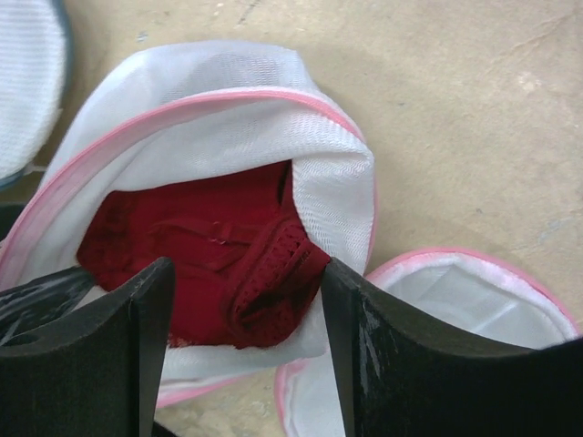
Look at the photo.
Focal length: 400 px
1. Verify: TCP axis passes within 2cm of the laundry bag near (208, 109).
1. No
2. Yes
1
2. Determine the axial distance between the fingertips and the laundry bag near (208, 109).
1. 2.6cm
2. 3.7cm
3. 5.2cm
3
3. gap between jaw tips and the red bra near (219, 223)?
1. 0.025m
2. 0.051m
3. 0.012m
2
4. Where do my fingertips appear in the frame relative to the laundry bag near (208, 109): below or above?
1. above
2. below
2
